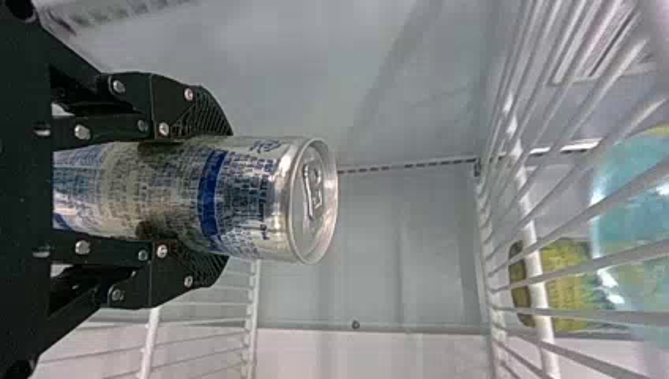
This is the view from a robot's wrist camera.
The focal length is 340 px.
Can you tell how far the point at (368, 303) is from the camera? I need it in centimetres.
The point at (368, 303) sits about 41.7 cm away.
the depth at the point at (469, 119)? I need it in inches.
The point at (469, 119) sits about 12.2 in away.
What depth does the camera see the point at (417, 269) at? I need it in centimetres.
Approximately 41.3 cm.
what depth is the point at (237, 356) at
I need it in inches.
16.3 in from the camera.
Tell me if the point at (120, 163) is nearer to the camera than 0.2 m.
Yep.
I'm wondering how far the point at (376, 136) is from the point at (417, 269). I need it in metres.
I get 0.174 m.
